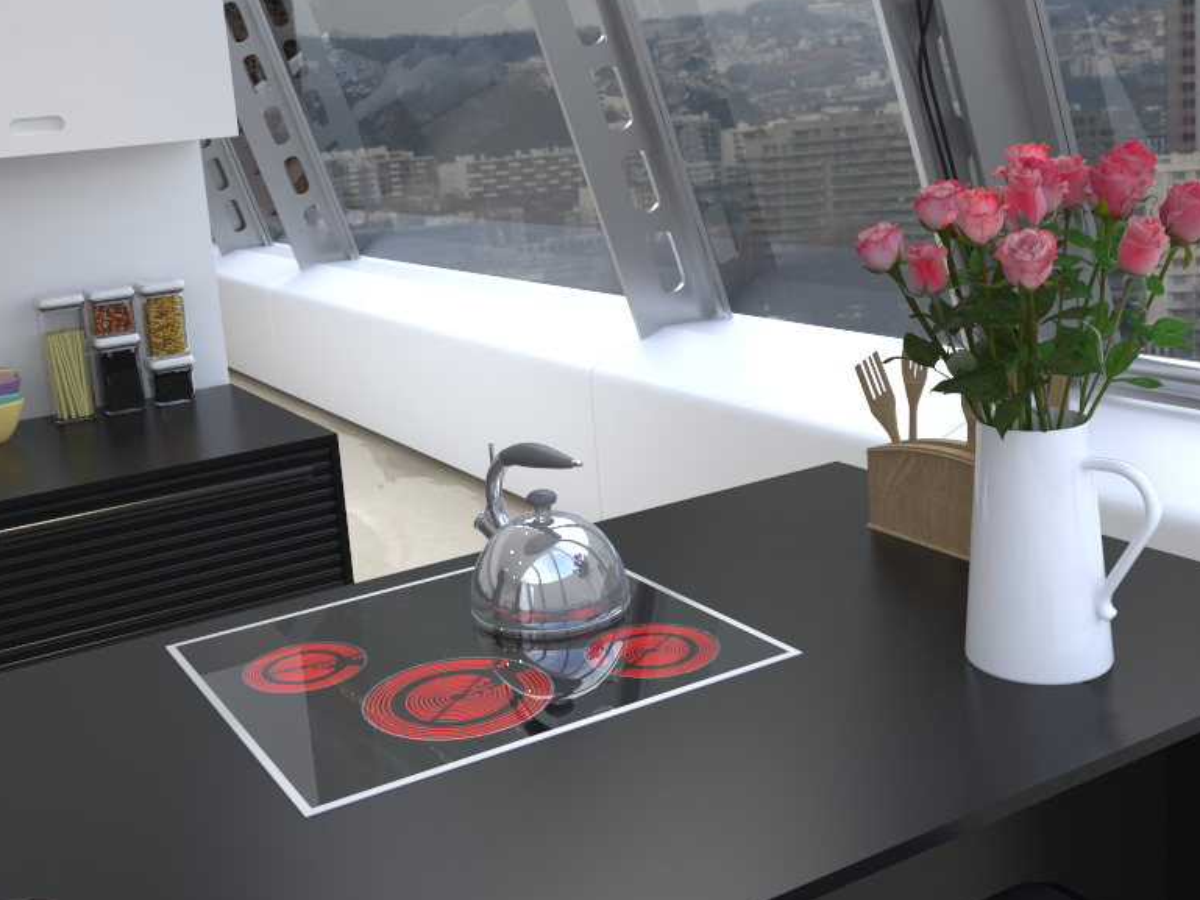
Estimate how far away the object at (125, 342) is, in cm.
351.6
